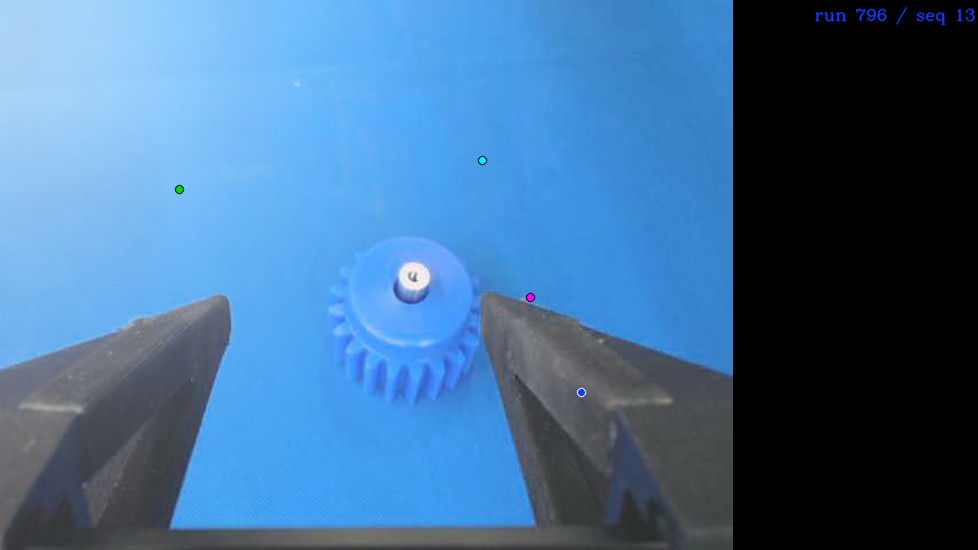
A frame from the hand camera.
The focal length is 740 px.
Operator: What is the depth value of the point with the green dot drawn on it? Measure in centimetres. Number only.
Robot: 36.3
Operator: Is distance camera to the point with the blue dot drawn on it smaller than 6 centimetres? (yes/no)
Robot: no
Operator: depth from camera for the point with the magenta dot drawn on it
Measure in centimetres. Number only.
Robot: 34.1
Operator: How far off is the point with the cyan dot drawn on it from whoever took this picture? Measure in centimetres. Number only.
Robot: 37.8
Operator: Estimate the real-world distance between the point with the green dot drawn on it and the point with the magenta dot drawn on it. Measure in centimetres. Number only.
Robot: 17.6
